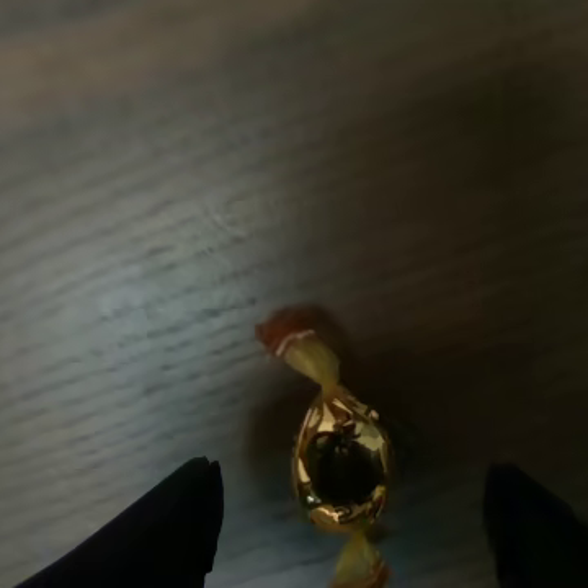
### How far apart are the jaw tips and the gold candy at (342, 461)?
0.4 centimeters.

